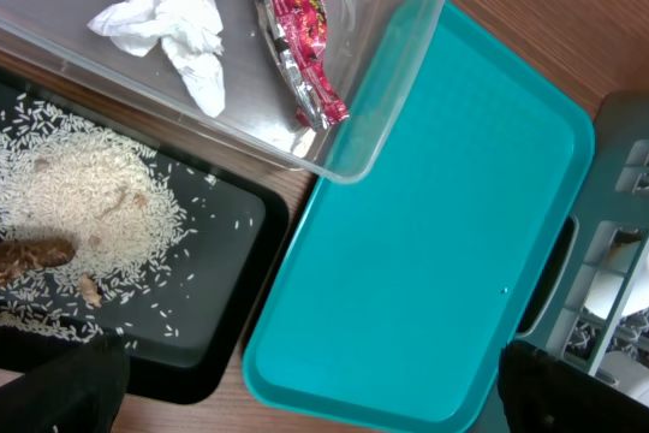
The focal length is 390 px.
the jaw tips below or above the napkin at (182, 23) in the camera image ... Below.
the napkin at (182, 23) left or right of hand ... Left.
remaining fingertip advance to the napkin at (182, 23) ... 21.3 centimeters.
